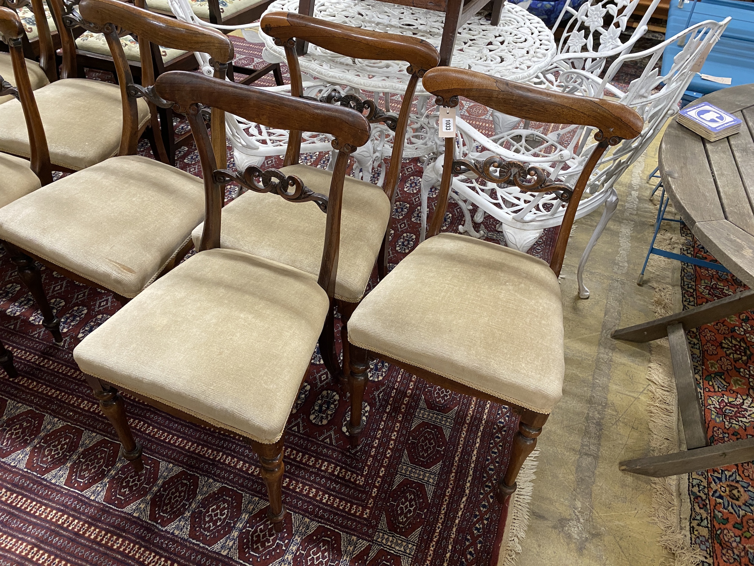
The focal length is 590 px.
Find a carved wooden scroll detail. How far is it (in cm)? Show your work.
Pixel: (513, 175)
Opposite edges: (453, 161), (572, 190)
Size in the image = √((572 - 453)² + (190 - 161)²) = 122 px
Actual size ≈ 26.3 cm
Distance = focal length × actual size / size in the image = 590 × 26.3 / 122 = 127.2 cm
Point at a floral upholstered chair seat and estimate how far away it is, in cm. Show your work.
Pixel: (127, 47)
Opposite edges: (76, 41), (186, 52)
Size in the image = √((186 - 76)² + (52 - 41)²) = 111 px
Actual size ≈ 41.6 cm
Distance = focal length × actual size / size in the image = 590 × 41.6 / 111 = 221.1 cm
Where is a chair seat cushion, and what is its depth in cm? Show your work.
Pixel: (215, 342)
Opposite edges: (73, 355), (319, 331)
Size in the image = √((319 - 73)² + (355 - 331)²) = 247 px
Actual size ≈ 47.1 cm
Distance = focal length × actual size / size in the image = 590 × 47.1 / 247 = 112.5 cm
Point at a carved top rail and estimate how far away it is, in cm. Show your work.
Pixel: (263, 107)
Opposite edges: (156, 82), (369, 131)
Size in the image = √((369 - 156)² + (131 - 82)²) = 219 px
Actual size ≈ 39.8 cm
Distance = focal length × actual size / size in the image = 590 × 39.8 / 219 = 107.2 cm
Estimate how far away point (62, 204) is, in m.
1.386
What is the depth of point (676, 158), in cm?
144.9
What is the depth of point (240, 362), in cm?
108.1
